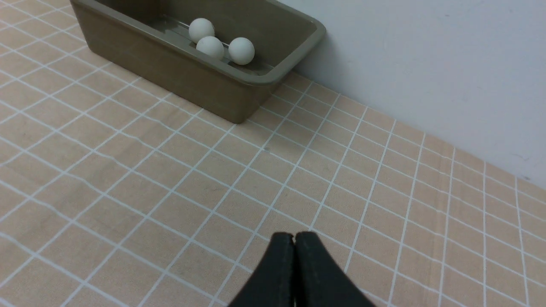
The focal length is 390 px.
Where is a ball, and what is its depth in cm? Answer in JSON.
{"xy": [241, 47], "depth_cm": 57.0}
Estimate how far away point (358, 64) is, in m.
0.58
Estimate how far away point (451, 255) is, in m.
0.43
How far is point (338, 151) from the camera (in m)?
0.51
